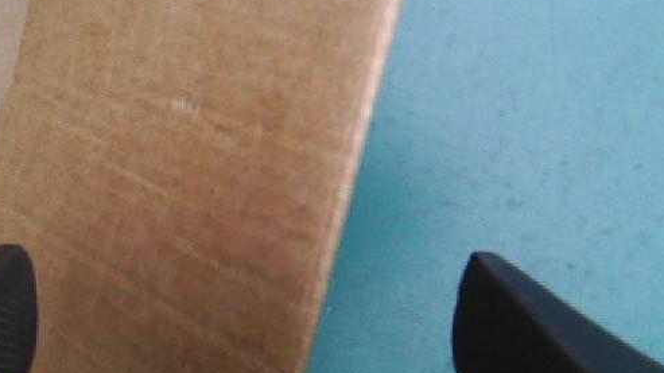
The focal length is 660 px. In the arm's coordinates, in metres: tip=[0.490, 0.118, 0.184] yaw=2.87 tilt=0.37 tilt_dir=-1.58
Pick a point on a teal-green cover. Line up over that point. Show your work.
Teal-green cover: pixel (538, 72)
Spot straight below the gripper: (247, 295)
Error right in the picture ≈ 0.083 m
Error up in the picture ≈ 0.049 m
Picture right, in the arm's axes = (cos(yaw), sin(yaw)) = (cos(2.87), sin(2.87)) = (-0.963, 0.268)
Picture up, in the arm's axes = (-sin(yaw), cos(yaw)) = (-0.268, -0.963)
Move = error right × picture right + error up × picture up = 0.083 × (-0.963, 0.268) + 0.049 × (-0.268, -0.963) = (-0.093, -0.025) m
Goal = tip + move = (0.490, 0.118) + (-0.093, -0.025) = (0.397, 0.093) m
Distance to move = √((-0.093)² + (-0.025)²) = 0.096 m
Lined up already (within 0.02 m)? 0.096 ≥ 0.02, so no
